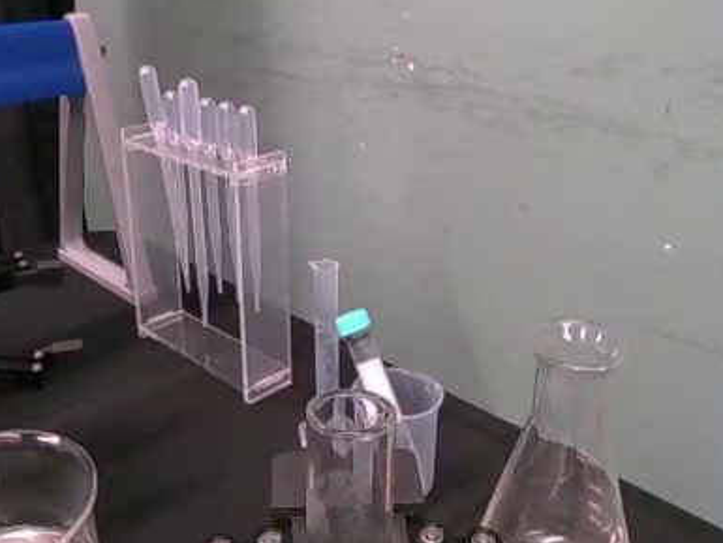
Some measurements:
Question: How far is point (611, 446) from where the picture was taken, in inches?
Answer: 14.5in

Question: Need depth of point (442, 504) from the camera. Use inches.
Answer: 18.8in

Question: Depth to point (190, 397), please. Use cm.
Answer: 57.6cm

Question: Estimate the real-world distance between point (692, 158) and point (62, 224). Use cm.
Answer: 63.8cm

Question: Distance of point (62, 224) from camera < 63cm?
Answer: nope

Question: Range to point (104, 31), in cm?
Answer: 136.6cm

